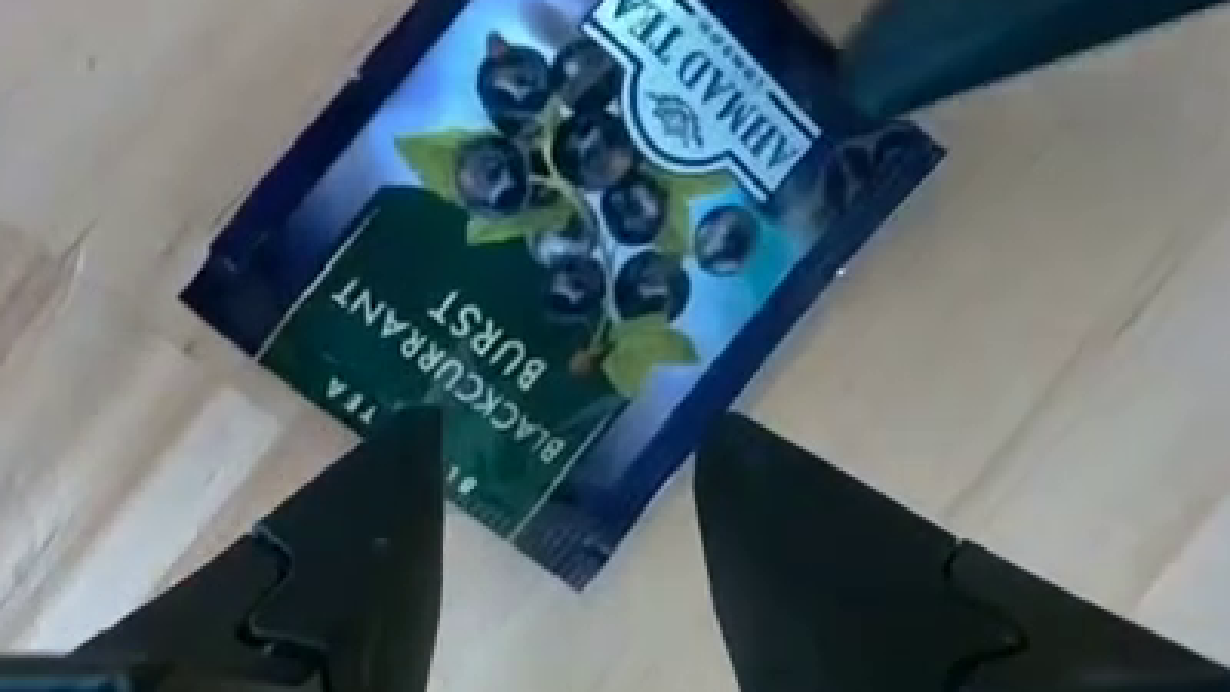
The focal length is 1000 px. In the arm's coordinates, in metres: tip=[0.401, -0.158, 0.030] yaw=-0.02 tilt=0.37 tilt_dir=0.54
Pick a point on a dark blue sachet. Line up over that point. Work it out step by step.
Dark blue sachet: pixel (555, 296)
Going straight down, the gripper lands at: (534, 418)
Error right in the image ≈ 0.003 m
Error up in the image ≈ 0.016 m
Image right, in the arm's axes = (cos(yaw), sin(yaw)) = (cos(-0.02), sin(-0.02)) = (1.000, -0.020)
Image up, in the arm's axes = (-sin(yaw), cos(yaw)) = (0.020, 1.000)
Move = error right × image right + error up × image up = 0.003 × (1.000, -0.020) + 0.016 × (0.020, 1.000) = (0.003, 0.016) m
New position = tip + move = (0.401, -0.158) + (0.003, 0.016) = (0.404, -0.142) m
Distance to move = √(0.003² + 0.016²) = 0.016 m
Lined up before the move (within 0.02 m)? 0.016 < 0.02, so yes
